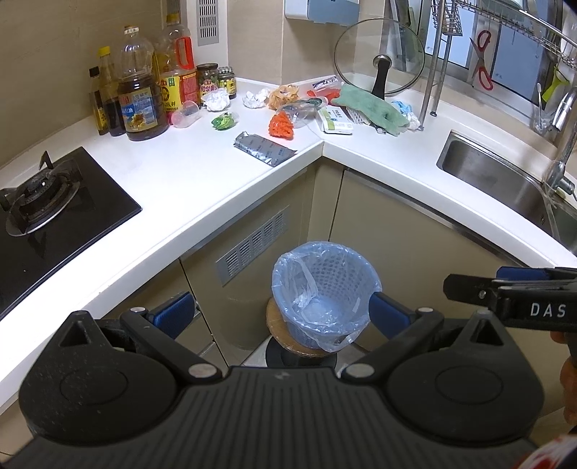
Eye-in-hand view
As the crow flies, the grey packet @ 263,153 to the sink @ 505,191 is 781 millimetres.
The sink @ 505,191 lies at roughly 649 millimetres from the camera.
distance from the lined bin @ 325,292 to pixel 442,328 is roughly 682 millimetres
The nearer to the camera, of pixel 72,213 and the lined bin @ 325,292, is pixel 72,213.
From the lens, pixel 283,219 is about 625 millimetres away.
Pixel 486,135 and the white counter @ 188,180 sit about 991 millimetres from each other.
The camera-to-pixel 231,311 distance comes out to 630 millimetres.
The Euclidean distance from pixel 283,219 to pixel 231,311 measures 257 millimetres.
